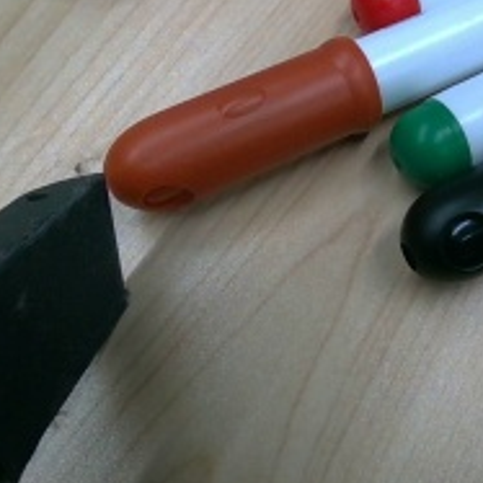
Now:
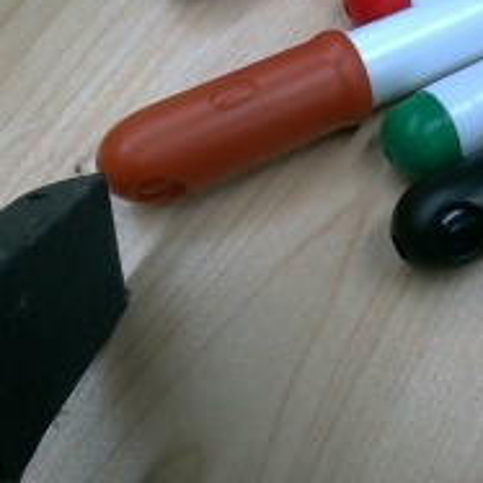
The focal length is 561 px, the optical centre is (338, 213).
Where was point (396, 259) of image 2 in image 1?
[405, 269]
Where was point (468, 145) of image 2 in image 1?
[478, 155]
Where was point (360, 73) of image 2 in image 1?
[369, 81]
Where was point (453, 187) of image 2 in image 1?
[463, 197]
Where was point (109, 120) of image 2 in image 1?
[116, 126]
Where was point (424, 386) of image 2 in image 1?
[434, 396]
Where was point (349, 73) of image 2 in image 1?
[359, 81]
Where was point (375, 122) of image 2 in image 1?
[384, 130]
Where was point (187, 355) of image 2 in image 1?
[194, 364]
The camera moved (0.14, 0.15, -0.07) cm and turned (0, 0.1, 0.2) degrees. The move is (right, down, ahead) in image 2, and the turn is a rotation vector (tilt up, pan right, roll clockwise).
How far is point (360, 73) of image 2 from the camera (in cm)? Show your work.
In image 1: (369, 81)
Lens distortion: small
Corrected for the turn = (369, 81) rotated by (0, -0.1, -0.2) degrees = (368, 81)
Parallax in x = 368 - 360 = 8 px, too small to triangulate
Depth by eye ~ 9.6 cm
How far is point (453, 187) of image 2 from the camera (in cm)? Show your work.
In image 1: (463, 197)
Lens distortion: small
Corrected for the turn = (463, 197) rotated by (0, -0.1, -0.2) degrees = (462, 197)
Parallax in y = 197 - 187 = 10 px
Pixels from centre = 197 - 213 = -16 px
Depth = (focal length * move down - pixels from centre * move ahead) / parallax = (561 * 0.15 - (-16) * (-0.07)) / 10 = (84.15 - 1.12) / 10 = 83.03 / 10 = 8.3 cm
